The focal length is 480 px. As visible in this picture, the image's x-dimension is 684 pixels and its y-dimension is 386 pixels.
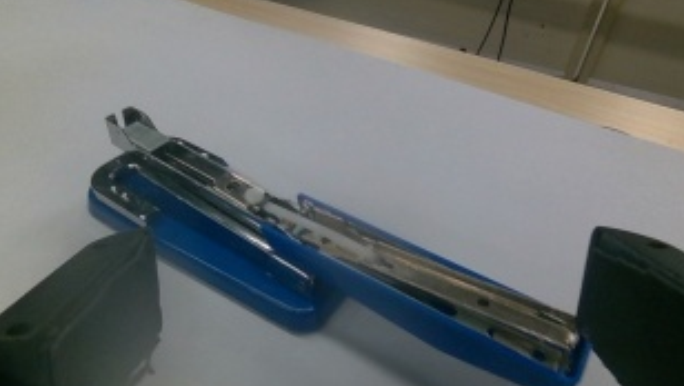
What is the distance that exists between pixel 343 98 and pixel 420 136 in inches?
2.42

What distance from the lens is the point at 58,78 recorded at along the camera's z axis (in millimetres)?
325

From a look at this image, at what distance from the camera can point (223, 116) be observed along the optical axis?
11.66 inches

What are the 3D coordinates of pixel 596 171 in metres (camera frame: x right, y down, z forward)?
(0.138, -0.011, 0.268)

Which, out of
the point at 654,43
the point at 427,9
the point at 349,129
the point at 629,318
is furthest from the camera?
the point at 427,9

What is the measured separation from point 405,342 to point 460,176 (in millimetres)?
110

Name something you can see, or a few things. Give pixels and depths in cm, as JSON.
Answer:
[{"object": "stapler", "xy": [320, 273], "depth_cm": 17.4}]

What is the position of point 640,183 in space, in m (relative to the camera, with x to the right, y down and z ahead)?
(0.159, -0.005, 0.262)

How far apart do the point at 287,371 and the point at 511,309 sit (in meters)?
0.08

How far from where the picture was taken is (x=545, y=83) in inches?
15.65

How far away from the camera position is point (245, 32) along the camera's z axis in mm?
396

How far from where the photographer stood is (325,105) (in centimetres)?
31.1

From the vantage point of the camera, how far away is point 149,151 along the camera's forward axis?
8.24 inches

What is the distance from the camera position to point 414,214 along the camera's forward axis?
235mm

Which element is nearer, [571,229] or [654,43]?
[571,229]

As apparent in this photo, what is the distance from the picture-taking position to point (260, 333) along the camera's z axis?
17.8cm

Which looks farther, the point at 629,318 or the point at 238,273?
the point at 238,273

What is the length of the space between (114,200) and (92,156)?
0.07 meters
